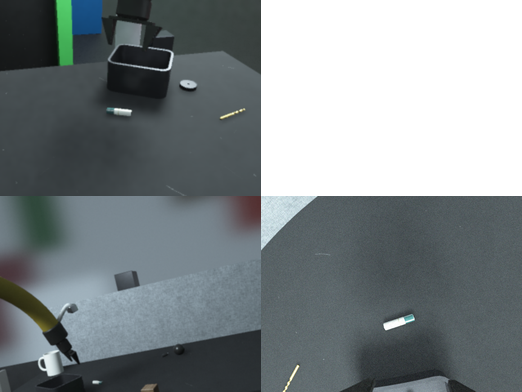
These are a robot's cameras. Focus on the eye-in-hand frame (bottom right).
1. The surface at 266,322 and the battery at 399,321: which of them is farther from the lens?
surface at 266,322
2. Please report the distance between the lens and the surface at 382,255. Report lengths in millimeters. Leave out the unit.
297
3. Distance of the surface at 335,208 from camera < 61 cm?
yes
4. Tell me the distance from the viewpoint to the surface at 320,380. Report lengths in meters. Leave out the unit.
0.251
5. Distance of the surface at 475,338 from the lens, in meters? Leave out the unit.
0.233
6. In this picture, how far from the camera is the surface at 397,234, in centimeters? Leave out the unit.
30.6
